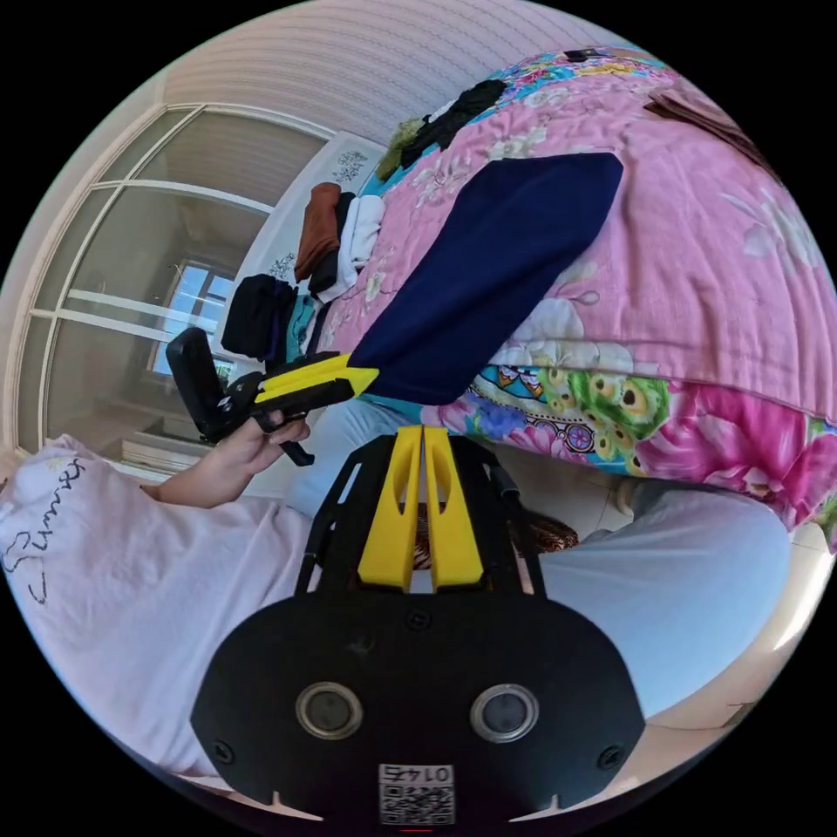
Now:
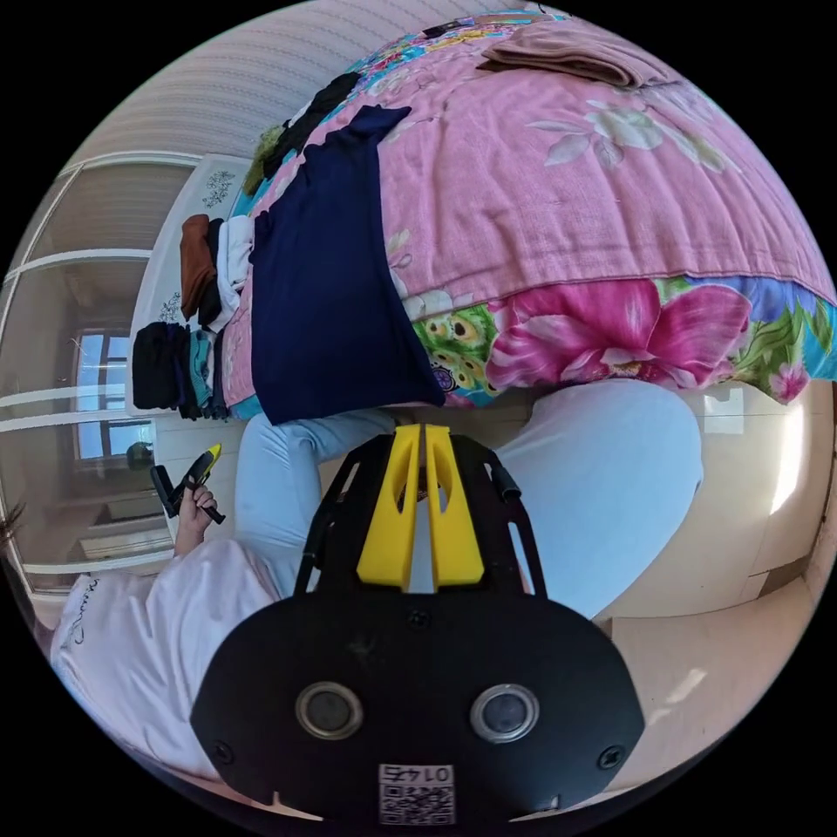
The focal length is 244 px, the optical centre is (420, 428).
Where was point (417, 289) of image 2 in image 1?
[596, 335]
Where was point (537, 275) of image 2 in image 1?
[730, 375]
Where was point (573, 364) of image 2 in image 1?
[720, 472]
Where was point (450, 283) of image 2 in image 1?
[636, 344]
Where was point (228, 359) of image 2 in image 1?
[330, 332]
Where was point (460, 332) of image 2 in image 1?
[629, 401]
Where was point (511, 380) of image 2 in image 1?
[662, 469]
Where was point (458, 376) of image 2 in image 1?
[599, 440]
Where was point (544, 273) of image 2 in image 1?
[736, 375]
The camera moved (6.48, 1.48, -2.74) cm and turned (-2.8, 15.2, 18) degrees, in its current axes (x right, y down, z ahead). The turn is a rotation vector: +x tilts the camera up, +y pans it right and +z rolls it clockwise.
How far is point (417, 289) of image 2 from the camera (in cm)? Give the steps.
Same point in image 1: (596, 335)
Lens distortion: too large to triangulate
Depth: about 19.7 cm
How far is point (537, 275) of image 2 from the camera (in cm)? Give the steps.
Same point in image 1: (730, 375)
Lens distortion: too large to triangulate
Depth: about 13.7 cm
